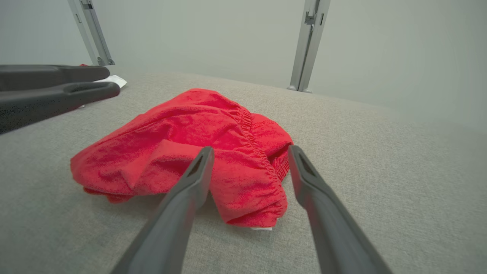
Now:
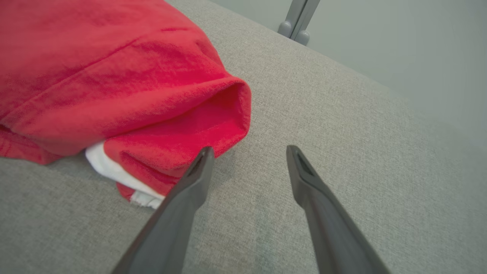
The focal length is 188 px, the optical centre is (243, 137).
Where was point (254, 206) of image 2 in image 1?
[334, 182]
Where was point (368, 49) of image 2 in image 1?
[362, 89]
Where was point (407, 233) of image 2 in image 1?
[451, 187]
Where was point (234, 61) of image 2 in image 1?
[280, 108]
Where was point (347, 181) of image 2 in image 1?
[390, 161]
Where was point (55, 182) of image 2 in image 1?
hidden
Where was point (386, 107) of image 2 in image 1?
[394, 116]
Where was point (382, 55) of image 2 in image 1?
[375, 91]
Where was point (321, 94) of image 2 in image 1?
[345, 116]
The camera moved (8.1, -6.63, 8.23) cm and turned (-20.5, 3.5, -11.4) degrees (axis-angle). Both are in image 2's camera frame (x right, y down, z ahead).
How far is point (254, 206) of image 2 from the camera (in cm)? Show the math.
Match in image 1: (334, 182)
Lens distortion: small
With the camera's turn undone = (334, 182) rotated by (20.5, -3.5, 11.4) degrees = (314, 129)
Shift in y = 129 - 206 = -77 px
Pixels from centre = 129 - 137 = -8 px
Depth = (focal length × move down - pixels from centre × move ahead) / shift = (188 × (-6.63) - (-8) × 8.23) / (-77) = (-1246.44 - (-65.84)) / (-77) = -1180.6 / (-77) = 15.3 cm
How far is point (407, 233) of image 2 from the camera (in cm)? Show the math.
Match in image 1: (451, 187)
Lens distortion: too large to triangulate
Depth by eye ≈ 17.5 cm
